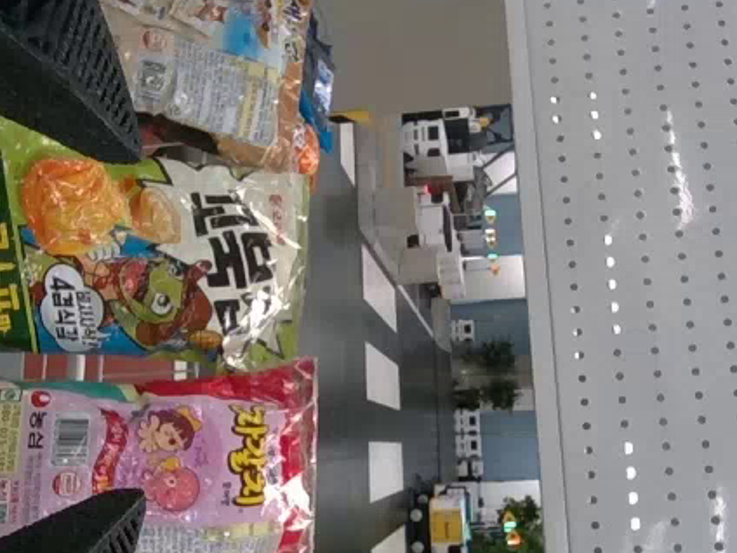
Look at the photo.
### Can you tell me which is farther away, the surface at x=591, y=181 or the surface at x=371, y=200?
the surface at x=371, y=200

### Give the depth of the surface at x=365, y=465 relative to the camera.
5676 millimeters

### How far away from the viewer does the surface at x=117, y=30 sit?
489 millimeters

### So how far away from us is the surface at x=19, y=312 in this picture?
428 millimeters

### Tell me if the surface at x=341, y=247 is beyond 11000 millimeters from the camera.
no

